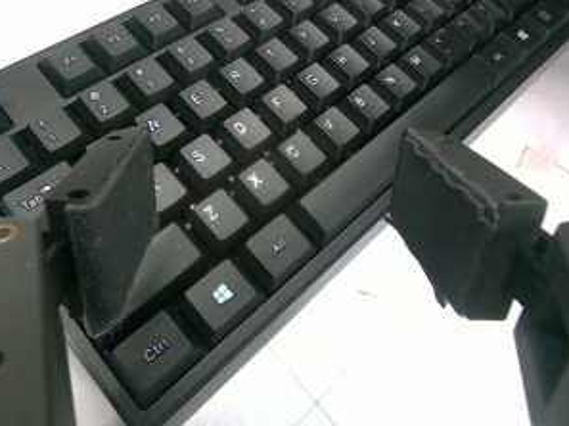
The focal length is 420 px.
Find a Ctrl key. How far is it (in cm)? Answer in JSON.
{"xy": [158, 354], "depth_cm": 11.3}
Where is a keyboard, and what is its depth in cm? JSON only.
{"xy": [276, 68], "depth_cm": 16.0}
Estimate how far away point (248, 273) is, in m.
0.130
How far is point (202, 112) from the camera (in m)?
0.147
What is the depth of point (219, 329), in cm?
11.8
